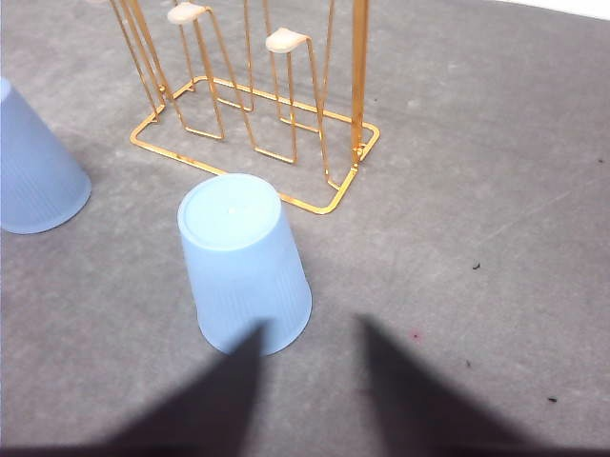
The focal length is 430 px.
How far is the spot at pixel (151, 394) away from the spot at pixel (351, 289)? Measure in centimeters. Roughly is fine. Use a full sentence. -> The straight-line distance between the spot at pixel (151, 394) and the spot at pixel (351, 289) is 25 centimeters.
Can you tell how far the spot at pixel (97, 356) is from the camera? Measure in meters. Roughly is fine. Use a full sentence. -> The estimated depth of the spot at pixel (97, 356) from the camera is 0.30 meters.
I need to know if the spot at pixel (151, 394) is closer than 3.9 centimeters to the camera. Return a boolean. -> false
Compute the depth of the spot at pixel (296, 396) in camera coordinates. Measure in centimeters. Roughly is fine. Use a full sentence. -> The camera sees the spot at pixel (296, 396) at a depth of 28 centimeters.
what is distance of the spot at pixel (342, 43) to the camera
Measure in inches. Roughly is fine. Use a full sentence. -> The distance between the lens and the spot at pixel (342, 43) is 22 inches.
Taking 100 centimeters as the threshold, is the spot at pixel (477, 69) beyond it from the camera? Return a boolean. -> false
